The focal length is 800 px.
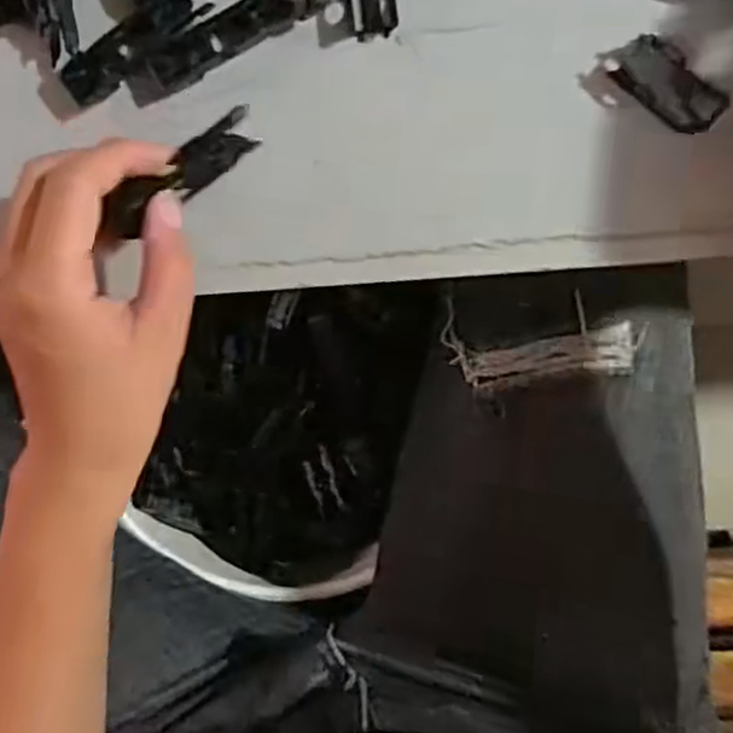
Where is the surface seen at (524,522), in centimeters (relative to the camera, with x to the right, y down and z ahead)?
(7.7, 7.8, 44.4)

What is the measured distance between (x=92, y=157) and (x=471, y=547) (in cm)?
29.9

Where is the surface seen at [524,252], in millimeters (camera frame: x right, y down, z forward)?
(59, -46, 325)

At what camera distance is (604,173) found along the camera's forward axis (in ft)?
1.071

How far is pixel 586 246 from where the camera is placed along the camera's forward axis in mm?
326

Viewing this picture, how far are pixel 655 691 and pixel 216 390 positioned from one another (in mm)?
304

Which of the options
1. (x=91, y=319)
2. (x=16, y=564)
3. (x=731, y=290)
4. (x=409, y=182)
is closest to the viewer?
(x=91, y=319)

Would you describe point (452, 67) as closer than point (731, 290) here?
Yes

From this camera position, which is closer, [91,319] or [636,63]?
[91,319]

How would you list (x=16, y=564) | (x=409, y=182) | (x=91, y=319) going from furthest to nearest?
(x=409, y=182), (x=16, y=564), (x=91, y=319)

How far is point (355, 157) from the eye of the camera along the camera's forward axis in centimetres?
32.4

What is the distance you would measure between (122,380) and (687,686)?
35.9 centimetres

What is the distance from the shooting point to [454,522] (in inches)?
18.23

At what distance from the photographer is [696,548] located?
462 mm

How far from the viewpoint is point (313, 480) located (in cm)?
55.0

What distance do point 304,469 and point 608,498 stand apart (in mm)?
199

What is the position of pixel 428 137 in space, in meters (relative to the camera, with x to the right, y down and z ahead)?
(0.023, -0.094, 0.326)

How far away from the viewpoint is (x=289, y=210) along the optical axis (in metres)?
0.321

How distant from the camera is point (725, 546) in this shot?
24.60 inches

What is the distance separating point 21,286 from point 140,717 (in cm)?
31.7

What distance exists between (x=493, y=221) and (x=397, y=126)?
5.4 cm

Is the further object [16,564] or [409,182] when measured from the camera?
[409,182]

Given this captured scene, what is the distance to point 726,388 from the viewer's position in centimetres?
83.8
